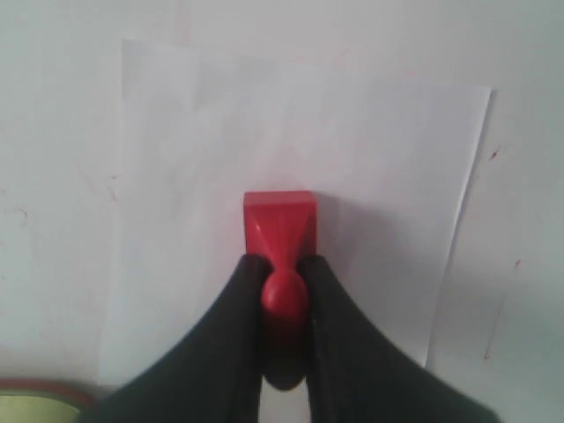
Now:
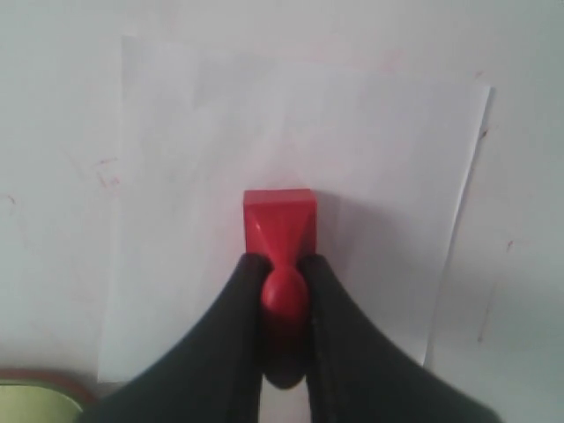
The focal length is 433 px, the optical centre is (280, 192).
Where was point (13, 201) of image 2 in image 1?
out of view
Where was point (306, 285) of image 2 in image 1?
on the gripper
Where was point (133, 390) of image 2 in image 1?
on the gripper
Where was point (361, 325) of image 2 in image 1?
on the gripper
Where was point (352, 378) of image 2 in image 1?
on the gripper
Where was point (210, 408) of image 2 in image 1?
on the gripper
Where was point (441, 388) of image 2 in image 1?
on the gripper
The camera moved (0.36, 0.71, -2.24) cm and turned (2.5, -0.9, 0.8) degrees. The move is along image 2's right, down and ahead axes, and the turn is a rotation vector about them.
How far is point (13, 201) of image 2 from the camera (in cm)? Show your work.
Same point in image 1: out of view, so can't triangulate
Depth ≈ 12.6 cm
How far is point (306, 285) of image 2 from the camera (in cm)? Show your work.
Same point in image 1: it moves with the camera, so can't triangulate
Depth ≈ 10.2 cm
